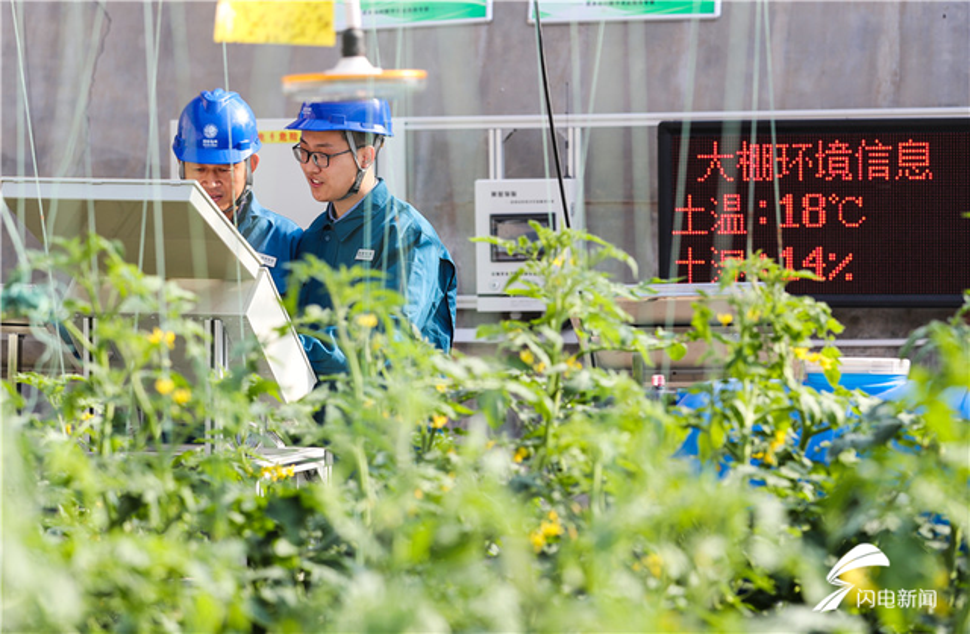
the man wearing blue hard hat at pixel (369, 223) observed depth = 380 cm.
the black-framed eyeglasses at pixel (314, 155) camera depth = 399 cm.
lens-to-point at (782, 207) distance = 553 cm.
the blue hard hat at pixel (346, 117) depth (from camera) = 395 cm.
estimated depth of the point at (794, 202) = 552 cm.
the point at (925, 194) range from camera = 547 cm.
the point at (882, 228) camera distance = 548 cm.
